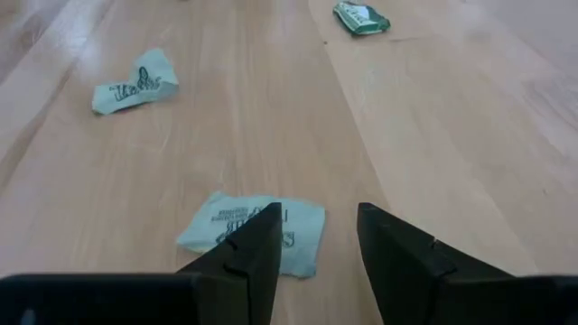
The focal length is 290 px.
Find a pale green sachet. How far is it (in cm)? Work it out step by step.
Location: (151, 85)
Opposite edges: (94, 95), (172, 69)
Apparent span = √((172 - 94)² + (95 - 69)²) = 82 px
Physical span ≈ 5.3 cm
Distance from the camera = focal length · physical span / apparent span = 290 · 5.3 / 82 = 18.7 cm
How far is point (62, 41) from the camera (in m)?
0.242
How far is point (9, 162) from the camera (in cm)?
15.9
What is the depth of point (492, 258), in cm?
11.4
